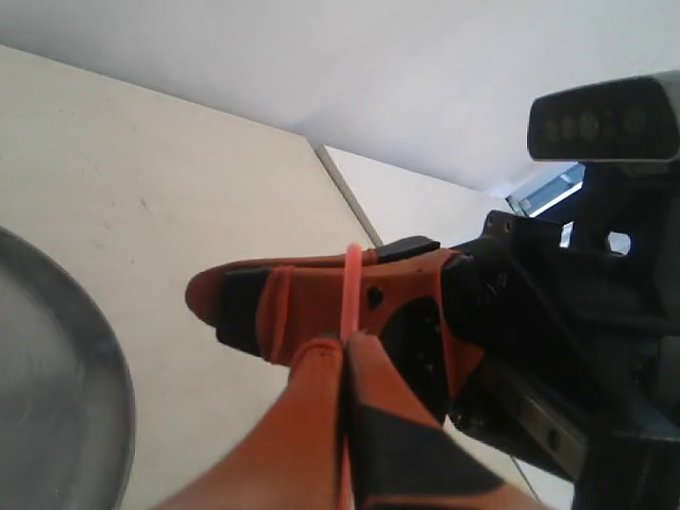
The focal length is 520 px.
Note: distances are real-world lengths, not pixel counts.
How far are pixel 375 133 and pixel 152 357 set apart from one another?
31.33 inches

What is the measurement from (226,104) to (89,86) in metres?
0.250

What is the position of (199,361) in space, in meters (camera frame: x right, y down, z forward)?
(-0.117, 0.110, 0.442)

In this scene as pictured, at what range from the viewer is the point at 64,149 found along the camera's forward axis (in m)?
0.481

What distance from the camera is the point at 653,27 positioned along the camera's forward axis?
1360 millimetres

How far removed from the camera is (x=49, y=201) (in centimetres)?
42.9

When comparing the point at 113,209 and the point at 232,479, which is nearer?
the point at 232,479

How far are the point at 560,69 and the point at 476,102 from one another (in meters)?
0.268

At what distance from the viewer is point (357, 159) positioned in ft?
3.562

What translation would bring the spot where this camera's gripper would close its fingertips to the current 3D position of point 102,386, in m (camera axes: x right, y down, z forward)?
(-0.159, 0.072, 0.233)

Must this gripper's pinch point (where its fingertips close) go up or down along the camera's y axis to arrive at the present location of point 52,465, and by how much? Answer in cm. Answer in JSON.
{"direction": "down", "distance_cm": 10.4}

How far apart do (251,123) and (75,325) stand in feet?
1.720

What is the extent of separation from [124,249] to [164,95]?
29.5 centimetres

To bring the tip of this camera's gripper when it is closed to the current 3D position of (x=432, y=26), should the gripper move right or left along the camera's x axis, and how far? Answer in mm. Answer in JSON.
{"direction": "right", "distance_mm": 159}

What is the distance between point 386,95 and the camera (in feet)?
3.288

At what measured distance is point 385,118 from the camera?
3.526 ft

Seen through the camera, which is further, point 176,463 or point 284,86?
point 284,86

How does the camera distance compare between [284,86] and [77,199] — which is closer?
[77,199]

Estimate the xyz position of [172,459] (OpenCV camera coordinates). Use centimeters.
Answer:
(-11.6, 15.9, 36.9)

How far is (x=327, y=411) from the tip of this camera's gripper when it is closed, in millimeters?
38

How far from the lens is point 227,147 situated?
2.368 feet

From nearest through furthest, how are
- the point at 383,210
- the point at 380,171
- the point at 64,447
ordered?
the point at 64,447
the point at 383,210
the point at 380,171

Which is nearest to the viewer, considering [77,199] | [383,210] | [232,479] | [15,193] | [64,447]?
[232,479]

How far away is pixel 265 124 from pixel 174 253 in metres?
0.424

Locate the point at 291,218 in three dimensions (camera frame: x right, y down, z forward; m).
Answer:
(-0.065, -0.018, 0.732)

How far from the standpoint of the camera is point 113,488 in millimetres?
315

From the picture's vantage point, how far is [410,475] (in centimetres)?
6.6
